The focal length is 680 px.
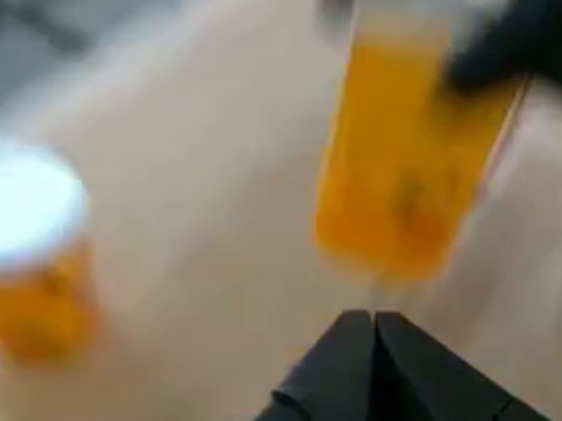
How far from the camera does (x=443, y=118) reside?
154mm

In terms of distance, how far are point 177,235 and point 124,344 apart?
0.054 m

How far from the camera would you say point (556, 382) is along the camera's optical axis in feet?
1.360

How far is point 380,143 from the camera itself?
6.31 inches

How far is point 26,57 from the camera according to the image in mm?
1885

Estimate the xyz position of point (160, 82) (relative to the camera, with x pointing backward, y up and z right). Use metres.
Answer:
(-0.353, 0.065, -0.061)

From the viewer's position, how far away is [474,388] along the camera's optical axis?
0.245ft

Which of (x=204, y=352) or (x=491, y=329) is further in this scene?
(x=491, y=329)

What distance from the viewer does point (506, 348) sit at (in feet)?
1.408

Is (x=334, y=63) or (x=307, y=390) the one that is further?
(x=334, y=63)

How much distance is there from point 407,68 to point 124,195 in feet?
0.587

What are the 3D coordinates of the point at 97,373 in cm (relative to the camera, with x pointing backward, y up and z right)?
(-24.3, -5.8, -6.5)

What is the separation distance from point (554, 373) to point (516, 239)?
0.109 metres

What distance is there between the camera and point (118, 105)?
1.113ft

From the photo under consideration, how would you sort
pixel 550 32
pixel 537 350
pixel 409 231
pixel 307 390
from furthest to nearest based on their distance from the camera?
pixel 537 350 > pixel 409 231 > pixel 550 32 > pixel 307 390

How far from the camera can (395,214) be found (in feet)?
0.552

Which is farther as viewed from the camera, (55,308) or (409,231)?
(55,308)

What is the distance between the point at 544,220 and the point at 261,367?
0.331 m

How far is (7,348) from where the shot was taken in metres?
0.240

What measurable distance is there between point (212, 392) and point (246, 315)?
34mm

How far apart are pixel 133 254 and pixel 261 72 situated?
0.438 ft

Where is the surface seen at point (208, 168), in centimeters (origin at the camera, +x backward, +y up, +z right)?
(-31.3, 1.9, -3.3)

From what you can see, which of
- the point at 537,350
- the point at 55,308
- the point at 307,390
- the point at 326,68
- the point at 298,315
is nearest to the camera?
the point at 307,390
